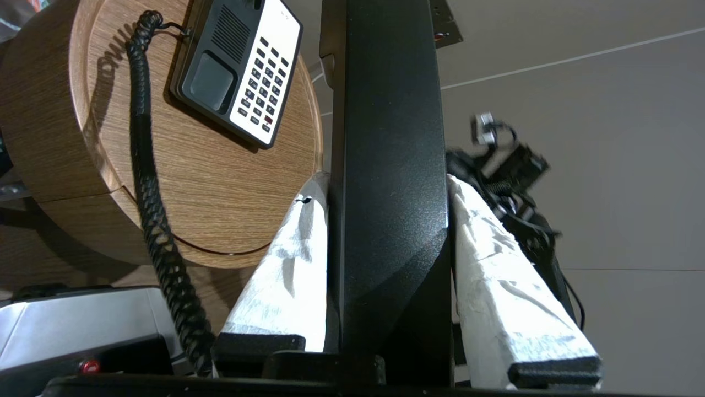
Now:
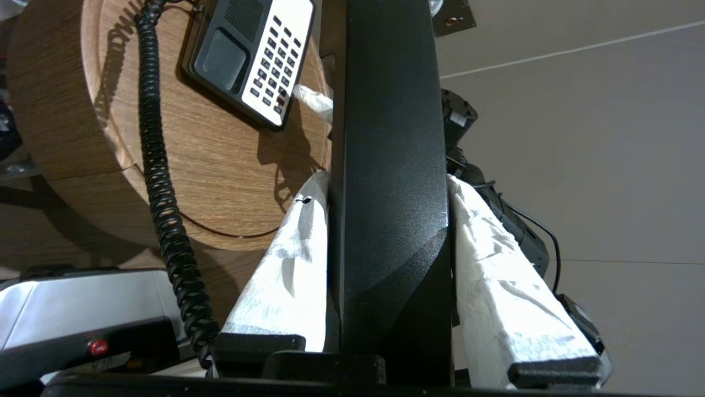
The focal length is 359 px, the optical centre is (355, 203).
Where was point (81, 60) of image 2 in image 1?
[69, 87]
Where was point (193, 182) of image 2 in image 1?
[181, 202]
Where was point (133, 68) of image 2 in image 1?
[122, 92]
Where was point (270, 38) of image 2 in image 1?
[257, 59]
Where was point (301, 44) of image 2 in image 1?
[288, 63]
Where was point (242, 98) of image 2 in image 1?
[230, 118]
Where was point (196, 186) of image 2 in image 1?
[185, 205]
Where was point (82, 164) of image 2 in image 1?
[71, 186]
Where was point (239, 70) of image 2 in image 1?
[226, 91]
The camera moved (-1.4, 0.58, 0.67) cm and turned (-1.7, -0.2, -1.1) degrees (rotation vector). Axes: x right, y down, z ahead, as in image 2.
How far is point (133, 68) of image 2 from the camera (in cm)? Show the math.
Same point in image 1: (122, 92)
Lens distortion: small
With the camera's turn undone = (122, 92) rotated by (1.7, 0.2, 1.1) degrees = (124, 76)
Disparity in x = 124 - 133 = -9 px, too small to triangulate
Depth ~ 35.9 cm
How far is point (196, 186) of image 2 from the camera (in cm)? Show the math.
Same point in image 1: (185, 205)
Lens distortion: small
With the camera's turn undone = (185, 205) rotated by (1.7, 0.2, 1.1) degrees = (187, 191)
Disparity in x = 187 - 196 = -9 px, too small to triangulate
Depth ~ 42.7 cm
